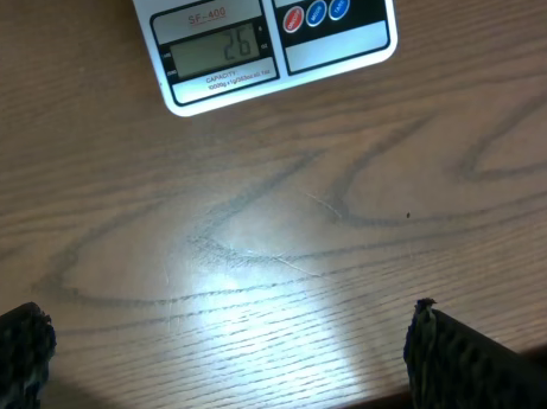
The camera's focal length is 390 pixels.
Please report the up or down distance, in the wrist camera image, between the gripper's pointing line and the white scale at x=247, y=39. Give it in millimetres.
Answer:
Approximately 55 mm up.
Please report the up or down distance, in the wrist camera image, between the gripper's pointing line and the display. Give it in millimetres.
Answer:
Approximately 50 mm up.
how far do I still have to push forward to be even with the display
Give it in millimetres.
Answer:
Roughly 179 mm.
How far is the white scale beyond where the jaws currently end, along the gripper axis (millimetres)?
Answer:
181 mm in the pointing direction.
